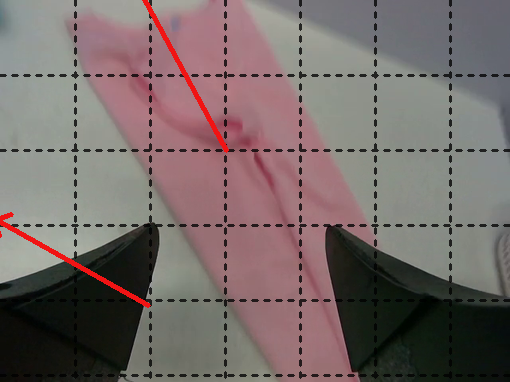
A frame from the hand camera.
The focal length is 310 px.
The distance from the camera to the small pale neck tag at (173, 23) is 34.0 centimeters.
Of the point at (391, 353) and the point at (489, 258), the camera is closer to the point at (391, 353).
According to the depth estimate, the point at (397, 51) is 49.6 centimeters from the camera.
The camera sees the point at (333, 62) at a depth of 43.0 centimeters.
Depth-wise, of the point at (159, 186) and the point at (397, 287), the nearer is the point at (397, 287).
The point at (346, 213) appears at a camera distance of 38.0 centimeters.
